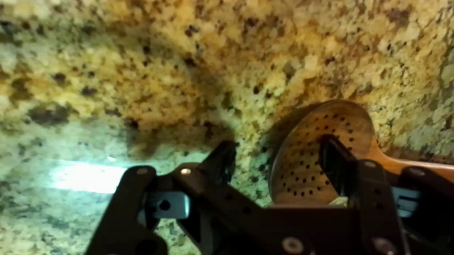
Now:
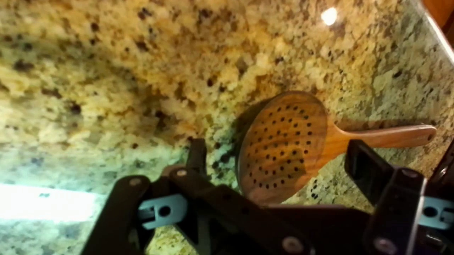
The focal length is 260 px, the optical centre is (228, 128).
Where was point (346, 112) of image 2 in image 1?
[406, 108]
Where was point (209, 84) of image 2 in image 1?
[255, 92]
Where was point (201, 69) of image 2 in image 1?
[247, 78]
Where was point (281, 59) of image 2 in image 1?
[332, 59]
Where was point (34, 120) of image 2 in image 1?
[100, 137]
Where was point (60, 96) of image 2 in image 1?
[120, 114]
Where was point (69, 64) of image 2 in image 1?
[126, 86]
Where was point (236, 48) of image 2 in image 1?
[283, 53]
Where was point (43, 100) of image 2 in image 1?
[107, 119]
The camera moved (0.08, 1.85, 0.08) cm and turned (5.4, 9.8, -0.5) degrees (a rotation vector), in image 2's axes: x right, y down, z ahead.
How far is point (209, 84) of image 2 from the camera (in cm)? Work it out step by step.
Match in image 1: (255, 92)
Lens distortion: small
Without the rotation = (255, 92) rotated by (-5.4, -9.8, 0.5) degrees = (211, 117)
Shift in y = 117 - 84 = 33 px
Pixels from centre = 117 - 128 = -11 px
Depth = (focal length * move down - pixels from centre * move ahead) / shift = (260 * 1.85 - (-11) * 0.08) / 33 = (481 - (-0.88)) / 33 = 481.88 / 33 = 14.6 cm
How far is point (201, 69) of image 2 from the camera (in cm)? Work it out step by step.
Match in image 1: (247, 78)
Lens distortion: small
Without the rotation = (247, 78) rotated by (-5.4, -9.8, 0.5) degrees = (203, 103)
Shift in y = 103 - 69 = 34 px
Pixels from centre = 103 - 128 = -25 px
Depth = (focal length * move down - pixels from centre * move ahead) / shift = (260 * 1.85 - (-25) * 0.08) / 34 = (481 - (-2)) / 34 = 483 / 34 = 14.2 cm
